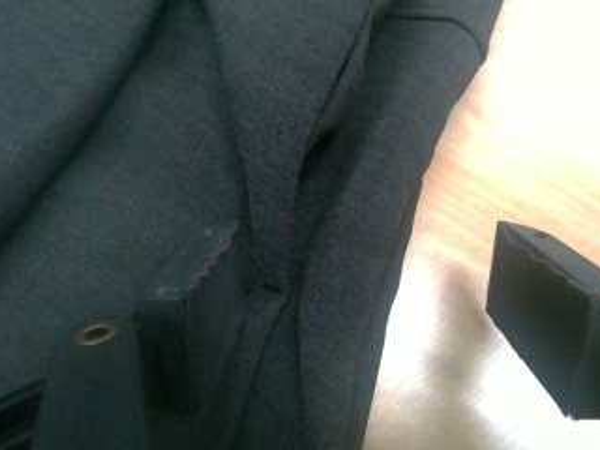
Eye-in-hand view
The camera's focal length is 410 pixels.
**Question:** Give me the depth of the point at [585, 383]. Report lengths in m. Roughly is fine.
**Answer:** 0.07

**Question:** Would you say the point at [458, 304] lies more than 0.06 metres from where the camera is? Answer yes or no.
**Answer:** yes

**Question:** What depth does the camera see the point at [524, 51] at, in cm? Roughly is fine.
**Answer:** 15

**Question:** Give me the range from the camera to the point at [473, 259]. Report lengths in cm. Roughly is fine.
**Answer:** 13

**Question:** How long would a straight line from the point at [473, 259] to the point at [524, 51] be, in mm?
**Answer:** 86

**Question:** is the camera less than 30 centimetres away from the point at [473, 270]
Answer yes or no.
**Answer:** yes

